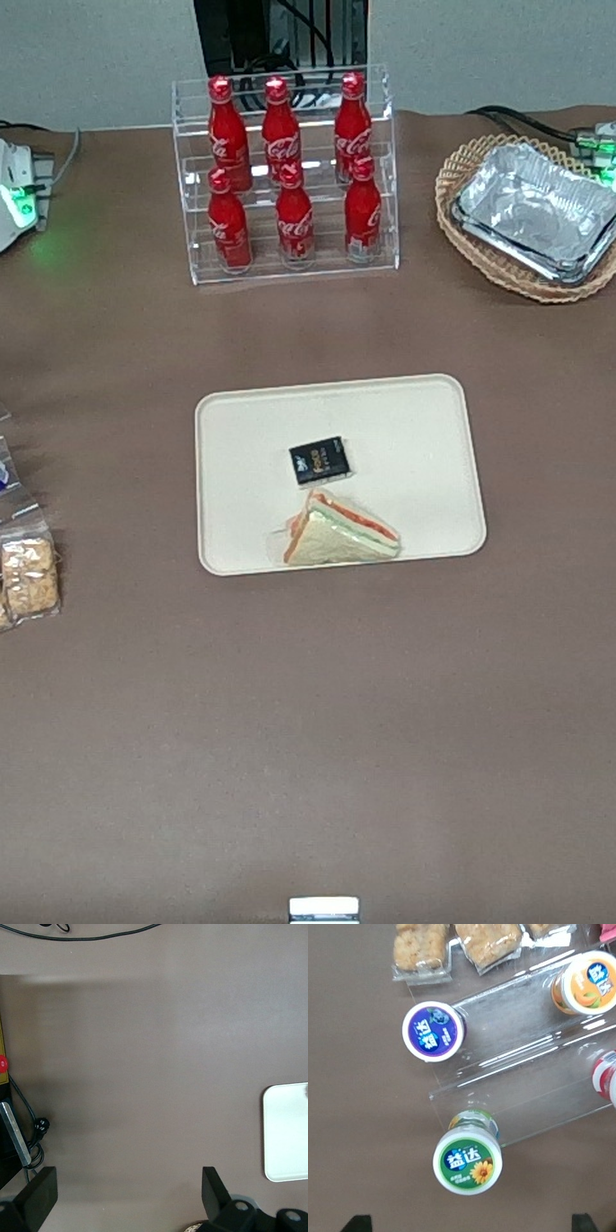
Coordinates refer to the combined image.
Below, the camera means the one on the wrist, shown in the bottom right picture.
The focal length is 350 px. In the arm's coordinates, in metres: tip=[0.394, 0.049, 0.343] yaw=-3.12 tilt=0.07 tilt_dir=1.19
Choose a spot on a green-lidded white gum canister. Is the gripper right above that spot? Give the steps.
Green-lidded white gum canister: at (467, 1162)
Where the gripper would land: (489, 1137)
Gap right in the image ≈ -0.017 m
Gap up in the image ≈ -0.019 m
Image right, in the arm's axes = (cos(yaw), sin(yaw)) = (cos(-3.12), sin(-3.12)) = (-1.000, -0.022)
Image up, in the arm's axes = (-sin(yaw), cos(yaw)) = (0.022, -1.000)
Move = gap right * image right + gap up * image up = -0.017 * (-1.000, -0.022) + (-0.019) * (0.022, -1.000) = (0.017, 0.019) m
New position = tip + move = (0.394, 0.049) + (0.017, 0.019) = (0.411, 0.068) m
Length of the move = sqrt(0.017^2 + 0.019^2) = 0.025 m
Lined up (within 0.02 m)? 0.025 >= 0.02, so no
